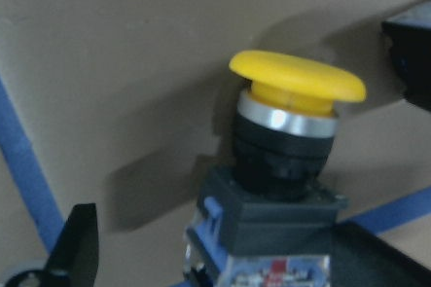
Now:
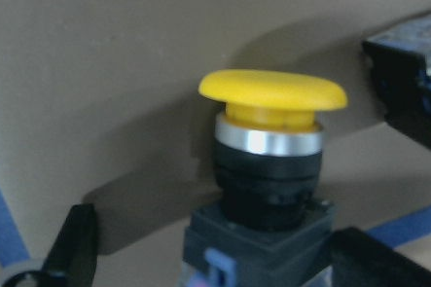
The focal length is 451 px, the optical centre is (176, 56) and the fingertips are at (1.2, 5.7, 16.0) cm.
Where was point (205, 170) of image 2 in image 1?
[225, 140]
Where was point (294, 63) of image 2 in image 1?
[316, 44]
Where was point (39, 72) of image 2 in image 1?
[77, 54]
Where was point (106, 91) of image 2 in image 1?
[141, 71]
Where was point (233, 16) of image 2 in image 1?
out of view
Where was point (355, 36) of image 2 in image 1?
[375, 17]
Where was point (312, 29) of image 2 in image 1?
[334, 12]
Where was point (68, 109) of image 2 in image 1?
[105, 88]
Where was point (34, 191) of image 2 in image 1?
[72, 168]
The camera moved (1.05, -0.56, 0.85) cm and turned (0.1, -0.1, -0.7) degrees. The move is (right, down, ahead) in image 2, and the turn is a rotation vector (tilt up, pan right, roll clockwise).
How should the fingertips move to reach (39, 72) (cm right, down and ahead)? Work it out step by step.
Same point in image 1: (77, 54)
Lens distortion: small
Corrected for the turn = (77, 54) rotated by (-0.1, 0.1, 0.7) degrees = (78, 54)
Shift in x = 78 − 39 = 39 px
Pixels from centre = 78 − 176 = -98 px
Depth = (focal length × move right − pixels from centre × move ahead) ÷ shift = (451 × 1.05 − (-98) × 0.85) ÷ 39 = (473.55 − (-83.3)) ÷ 39 = 556.85 ÷ 39 = 14.3 cm
Right of the camera = (x − centre x) × depth ÷ focal length = (39 − 176) × 14.3 ÷ 451 = -4.3 cm
Down from the camera = (y − centre y) × depth ÷ focal length = (72 − 56) × 14.3 ÷ 451 = 0.5 cm
From the fingertips = (right, down, depth) − fingertips = (-4.3, 0.5, 14.3) − (1.2, 5.7, 16.0) = (-5.5, -5.2, -1.7) cm
Between the fingers? no
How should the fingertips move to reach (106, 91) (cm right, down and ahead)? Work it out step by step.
Same point in image 1: (141, 71)
Lens distortion: small
Corrected for the turn = (141, 71) rotated by (-0.1, 0.1, 0.7) degrees = (142, 71)
Shift in x = 142 − 106 = 36 px
Pixels from centre = 142 − 176 = -34 px
Depth = (focal length × move right − pixels from centre × move ahead) ÷ shift = (451 × 1.05 − (-34) × 0.85) ÷ 36 = (473.55 − (-28.9)) ÷ 36 = 502.45 ÷ 36 = 14.0 cm
Right of the camera = (x − centre x) × depth ÷ focal length = (106 − 176) × 14.0 ÷ 451 = -2.2 cm
Down from the camera = (y − centre y) × depth ÷ focal length = (91 − 56) × 14.0 ÷ 451 = 1.1 cm
From the fingertips = (right, down, depth) − fingertips = (-2.2, 1.1, 14.0) − (1.2, 5.7, 16.0) = (-3.4, -4.6, -2.0) cm
Between the fingers? no
